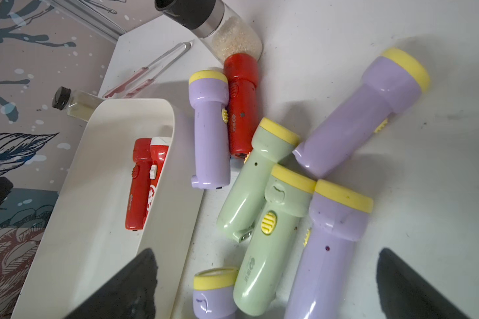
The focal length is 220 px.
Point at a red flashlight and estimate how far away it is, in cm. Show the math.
Pixel: (240, 64)
Edges: (228, 106), (257, 104)
Size in the image = √((257 - 228)² + (106 - 104)²) = 29 px
True size ≈ 3.5 cm
Depth = focal length × true size / size in the image = 220 × 3.5 / 29 = 26.6 cm
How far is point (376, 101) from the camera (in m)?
0.180
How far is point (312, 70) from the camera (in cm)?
26.5
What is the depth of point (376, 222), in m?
0.187
